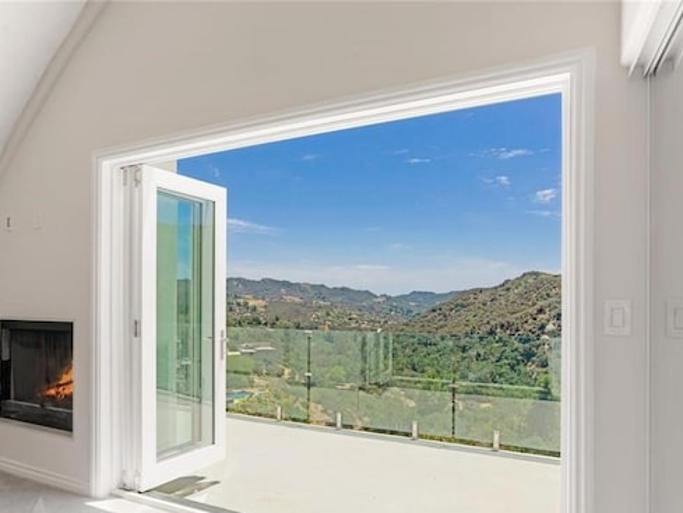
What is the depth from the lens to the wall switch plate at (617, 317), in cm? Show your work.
Opposite edges: (617, 299), (617, 335)
True size across the line of sight ≈ 12.1 cm
Size in the image = 335 - 299 = 36 px
Focal length ≈ 530 px
Depth = focal length · true size / size in the image = 530 · 12.1 / 36 = 178.1 cm
